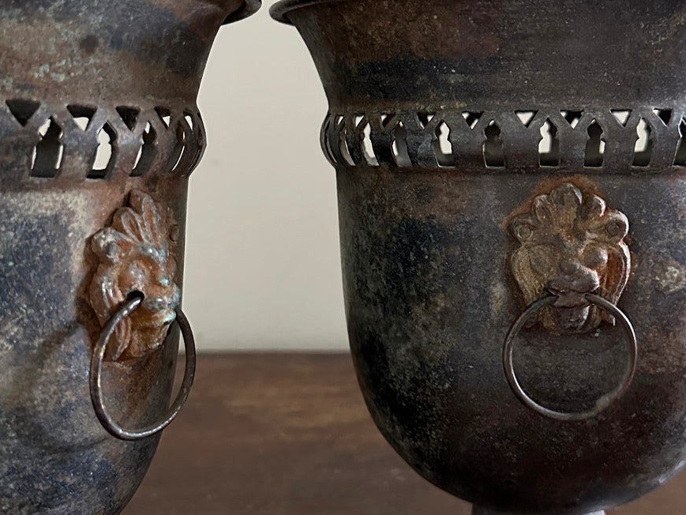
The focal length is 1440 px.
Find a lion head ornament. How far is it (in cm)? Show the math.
Location: (570, 257)
Endpoints: (563, 182), (579, 331)
Size in pixels = sqrt((579 - 563)^2 + (331 - 182)^2) = 150 px
Real size: about 4.7 cm
Depth = focal length * real size / size in pixels = 1440 * 4.7 / 150 = 45.1 cm
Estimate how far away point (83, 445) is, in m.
0.424
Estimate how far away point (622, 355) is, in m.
0.462
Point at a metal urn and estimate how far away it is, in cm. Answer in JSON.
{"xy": [546, 278], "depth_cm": 45.1}
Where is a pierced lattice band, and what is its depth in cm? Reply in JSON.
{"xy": [552, 138], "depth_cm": 45.7}
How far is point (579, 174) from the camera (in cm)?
45.2
